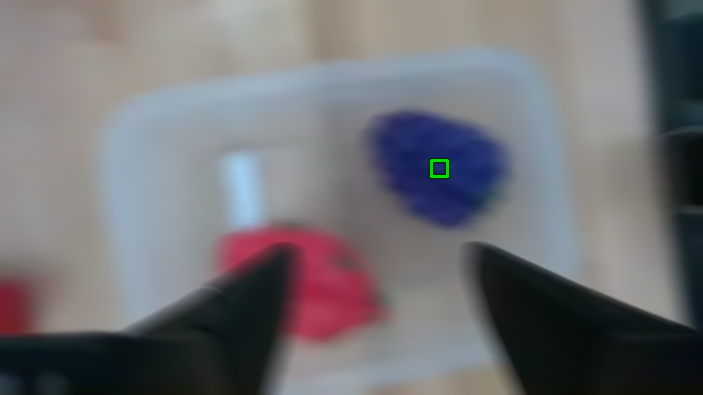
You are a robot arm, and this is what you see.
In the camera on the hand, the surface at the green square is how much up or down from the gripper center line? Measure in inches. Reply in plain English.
0.7 inches up.
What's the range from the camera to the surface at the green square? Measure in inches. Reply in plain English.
Close to 5.7 inches.
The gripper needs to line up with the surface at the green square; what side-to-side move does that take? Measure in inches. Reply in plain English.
Something like 1.0 inches right.
